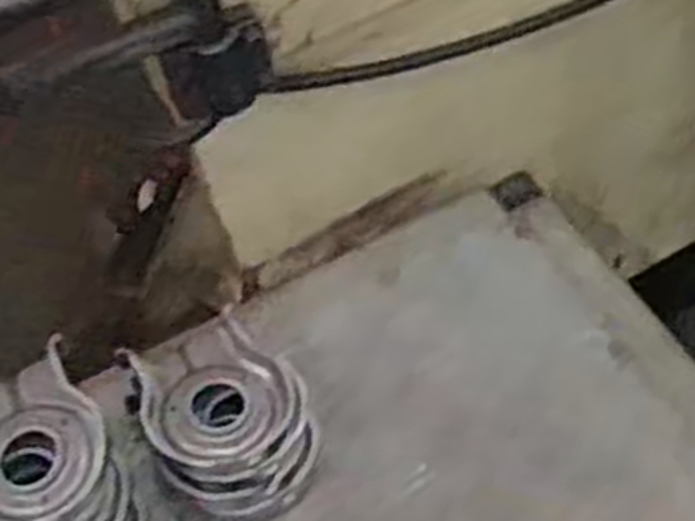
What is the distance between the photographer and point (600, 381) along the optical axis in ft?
2.848

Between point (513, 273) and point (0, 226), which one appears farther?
point (513, 273)

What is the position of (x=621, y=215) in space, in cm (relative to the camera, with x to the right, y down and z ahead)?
(30.9, -5.1, 129.5)

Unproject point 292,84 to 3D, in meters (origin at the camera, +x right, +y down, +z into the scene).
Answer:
(-0.041, -0.134, 0.901)

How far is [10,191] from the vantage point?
2.716ft

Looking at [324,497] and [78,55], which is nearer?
[78,55]

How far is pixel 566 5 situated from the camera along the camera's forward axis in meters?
1.038

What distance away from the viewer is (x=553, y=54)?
43.00 inches

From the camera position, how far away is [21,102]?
771 mm

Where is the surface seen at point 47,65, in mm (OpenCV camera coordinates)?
(-186, -123, 759)

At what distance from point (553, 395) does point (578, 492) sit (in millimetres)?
83

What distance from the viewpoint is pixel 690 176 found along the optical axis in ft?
4.276

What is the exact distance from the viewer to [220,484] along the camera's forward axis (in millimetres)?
836

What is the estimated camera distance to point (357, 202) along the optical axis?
108.5 centimetres

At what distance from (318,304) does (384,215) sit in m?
0.148

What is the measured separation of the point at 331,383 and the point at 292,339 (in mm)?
52

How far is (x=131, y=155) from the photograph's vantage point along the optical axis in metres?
0.876

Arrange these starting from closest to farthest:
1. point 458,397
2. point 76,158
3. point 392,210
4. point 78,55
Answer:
point 78,55 < point 76,158 < point 458,397 < point 392,210

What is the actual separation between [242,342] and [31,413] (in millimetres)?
165

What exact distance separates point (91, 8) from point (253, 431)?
0.314m

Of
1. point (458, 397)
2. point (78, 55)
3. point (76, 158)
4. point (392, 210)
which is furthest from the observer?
point (392, 210)

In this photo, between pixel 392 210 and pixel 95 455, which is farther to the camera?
pixel 392 210

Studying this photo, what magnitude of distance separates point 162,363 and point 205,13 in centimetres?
25.6
